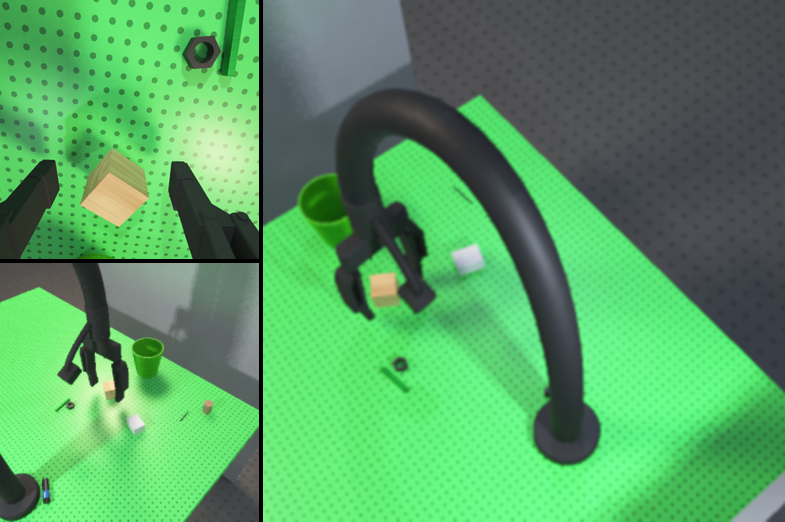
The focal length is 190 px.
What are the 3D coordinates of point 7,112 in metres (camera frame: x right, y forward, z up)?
(-0.094, 0.147, 0.013)

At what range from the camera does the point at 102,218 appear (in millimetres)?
190

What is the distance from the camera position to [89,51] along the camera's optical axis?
5.22 inches

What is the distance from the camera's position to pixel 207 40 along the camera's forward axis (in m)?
0.122

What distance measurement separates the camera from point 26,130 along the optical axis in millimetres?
153

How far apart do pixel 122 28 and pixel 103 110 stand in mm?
58

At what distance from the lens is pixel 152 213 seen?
0.189 metres

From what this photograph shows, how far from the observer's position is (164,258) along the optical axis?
0.214 metres

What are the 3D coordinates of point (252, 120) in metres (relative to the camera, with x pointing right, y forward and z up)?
(0.097, 0.155, 0.007)

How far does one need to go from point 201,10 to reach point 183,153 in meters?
0.104

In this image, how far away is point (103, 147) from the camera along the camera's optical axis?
16.0cm

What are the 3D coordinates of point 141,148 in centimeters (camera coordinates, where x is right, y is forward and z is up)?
(1.0, 16.2, -1.6)

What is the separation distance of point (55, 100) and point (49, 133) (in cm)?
2.8

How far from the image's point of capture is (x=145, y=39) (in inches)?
5.14

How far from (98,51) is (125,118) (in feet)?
0.169

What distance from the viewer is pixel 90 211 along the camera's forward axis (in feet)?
0.611
